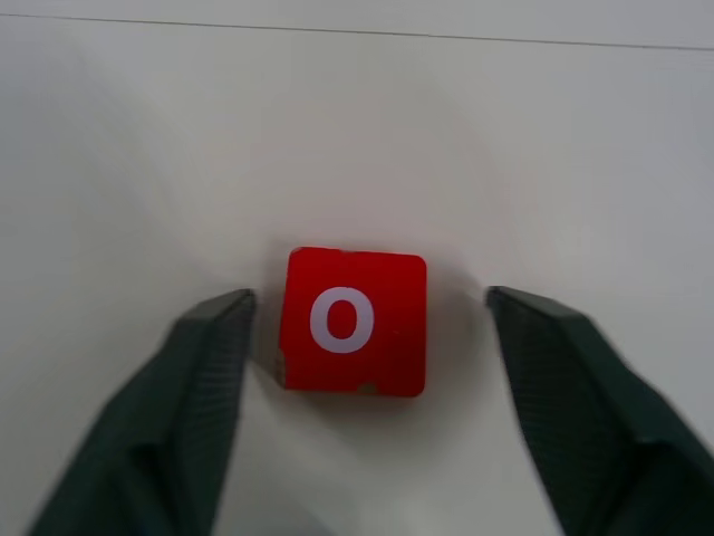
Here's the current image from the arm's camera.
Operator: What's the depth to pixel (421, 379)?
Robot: I'd say 9.7 centimeters.
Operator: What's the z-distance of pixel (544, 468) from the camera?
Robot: Pixel (544, 468) sits about 7.6 centimeters away.
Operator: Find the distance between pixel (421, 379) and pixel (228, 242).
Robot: Just about 6.0 centimeters.
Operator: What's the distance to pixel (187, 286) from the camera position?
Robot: I'd say 11.2 centimeters.
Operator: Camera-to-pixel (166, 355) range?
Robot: Roughly 6.8 centimeters.
